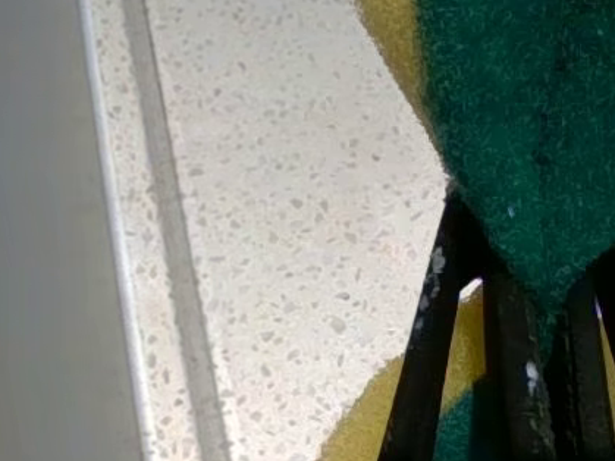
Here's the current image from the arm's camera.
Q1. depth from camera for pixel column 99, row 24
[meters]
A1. 0.414

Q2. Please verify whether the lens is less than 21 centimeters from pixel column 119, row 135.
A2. Nope.

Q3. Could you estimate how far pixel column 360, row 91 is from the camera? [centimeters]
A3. 38.7

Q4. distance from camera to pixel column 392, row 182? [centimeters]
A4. 36.2

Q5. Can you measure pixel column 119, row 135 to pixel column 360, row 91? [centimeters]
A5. 9.5

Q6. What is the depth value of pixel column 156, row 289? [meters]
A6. 0.343

